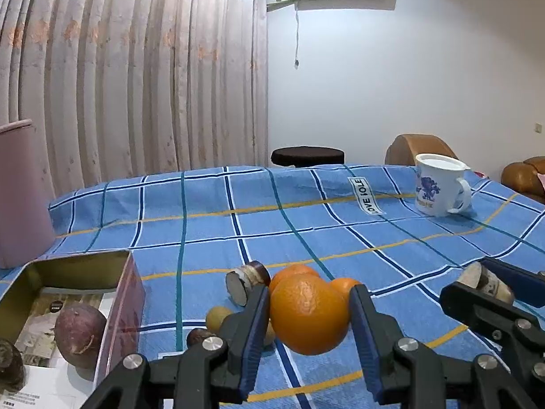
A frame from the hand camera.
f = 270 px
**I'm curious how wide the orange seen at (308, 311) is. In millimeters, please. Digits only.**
37

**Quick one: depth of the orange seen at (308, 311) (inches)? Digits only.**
4.3

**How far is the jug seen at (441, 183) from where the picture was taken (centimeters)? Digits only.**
42.2

